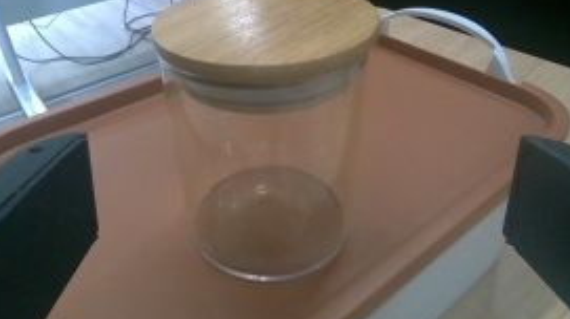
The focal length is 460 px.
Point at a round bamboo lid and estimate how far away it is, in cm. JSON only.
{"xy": [268, 34], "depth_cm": 12.4}
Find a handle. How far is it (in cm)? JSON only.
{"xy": [438, 15], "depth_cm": 27.1}
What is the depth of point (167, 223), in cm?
18.2
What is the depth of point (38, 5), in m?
1.647
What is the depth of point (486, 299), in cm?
24.5
